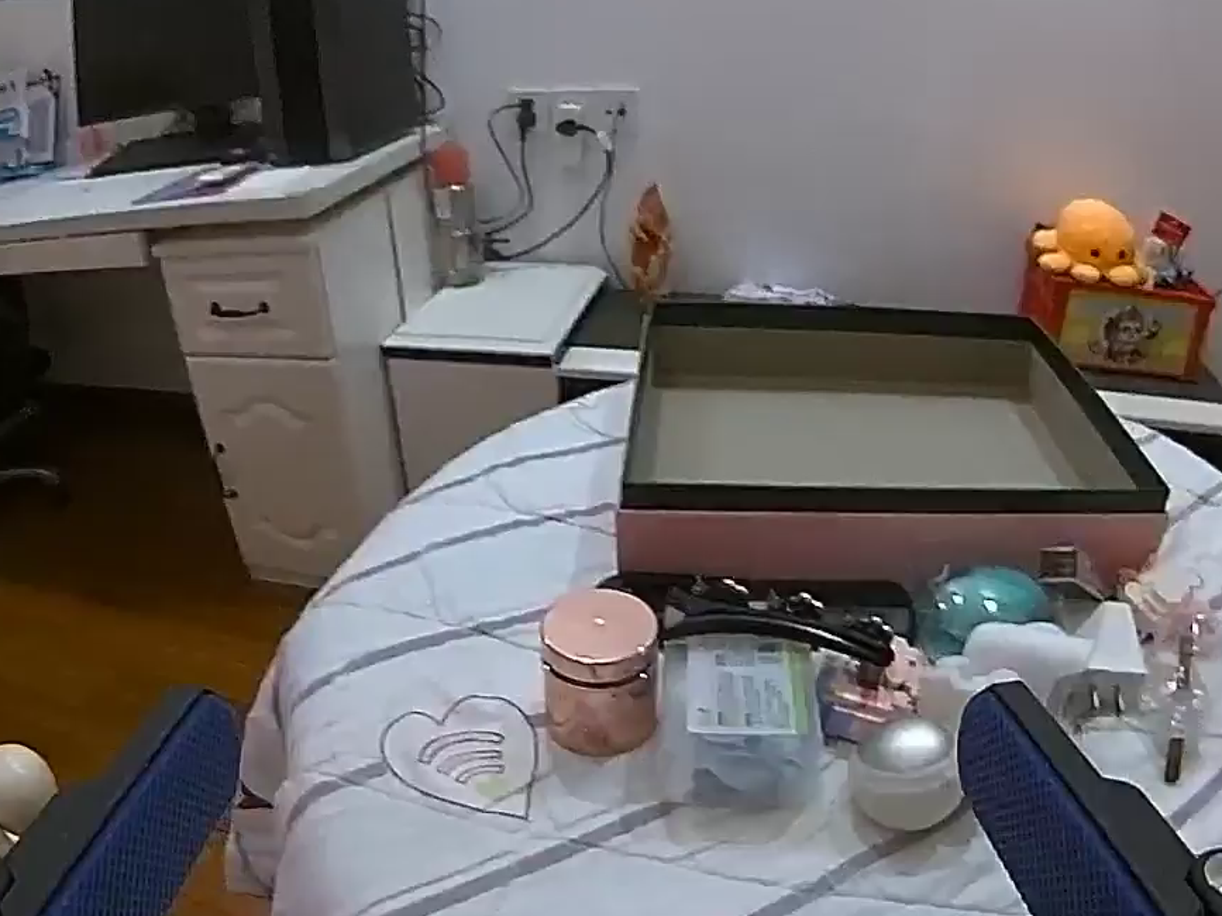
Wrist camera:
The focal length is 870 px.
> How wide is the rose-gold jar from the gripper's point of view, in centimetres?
4.2
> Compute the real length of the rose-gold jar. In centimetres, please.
6.8
